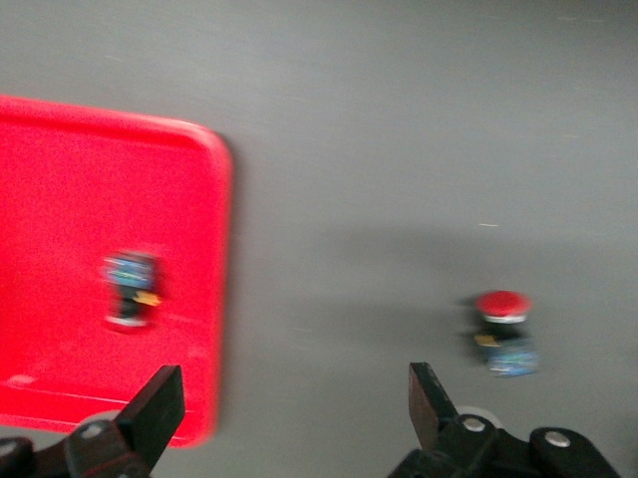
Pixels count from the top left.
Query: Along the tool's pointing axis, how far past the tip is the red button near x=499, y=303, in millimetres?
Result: 199 millimetres
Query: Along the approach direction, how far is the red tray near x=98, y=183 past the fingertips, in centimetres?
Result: 21.1 centimetres
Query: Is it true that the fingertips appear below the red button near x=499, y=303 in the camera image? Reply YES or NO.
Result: YES
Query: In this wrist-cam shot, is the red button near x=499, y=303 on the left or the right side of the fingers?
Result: right
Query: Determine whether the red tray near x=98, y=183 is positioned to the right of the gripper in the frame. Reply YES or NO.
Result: NO
